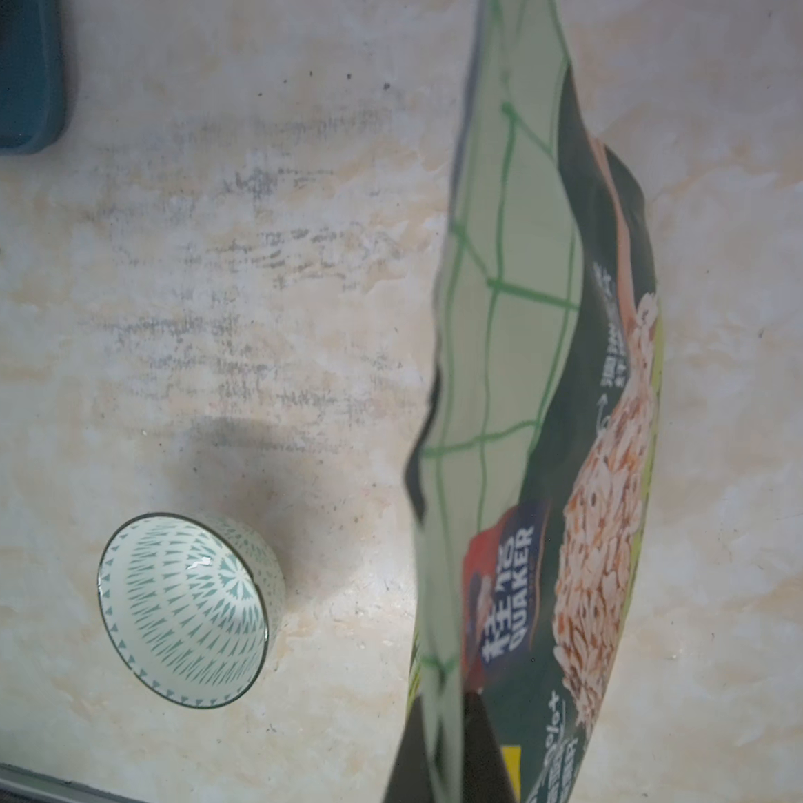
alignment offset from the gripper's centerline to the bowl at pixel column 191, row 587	left by 17.9 cm, down by 13.3 cm
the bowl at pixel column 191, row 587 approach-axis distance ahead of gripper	16.9 cm
